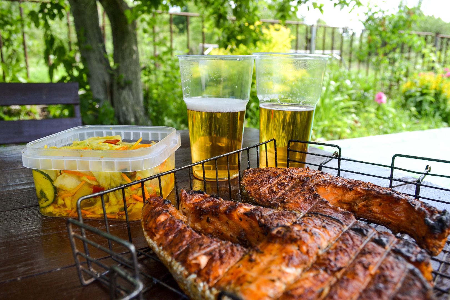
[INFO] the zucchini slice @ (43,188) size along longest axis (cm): 4
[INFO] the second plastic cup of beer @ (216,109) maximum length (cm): 16
